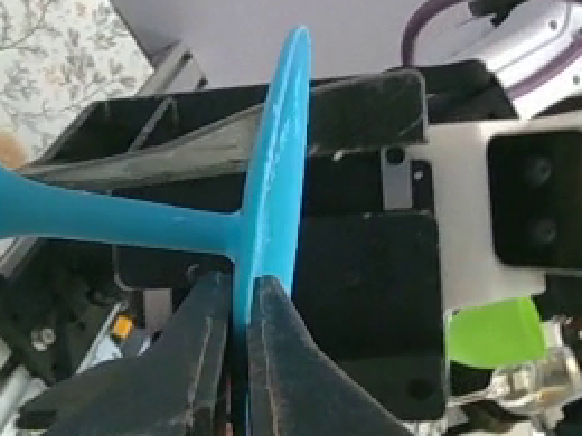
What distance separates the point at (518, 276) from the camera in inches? 10.6
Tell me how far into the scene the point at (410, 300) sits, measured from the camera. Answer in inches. 10.1
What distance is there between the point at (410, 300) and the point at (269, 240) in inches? 4.4
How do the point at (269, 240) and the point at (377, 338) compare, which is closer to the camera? point at (269, 240)
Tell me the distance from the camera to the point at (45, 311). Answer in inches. 20.8
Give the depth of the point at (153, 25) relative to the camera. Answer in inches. 32.2
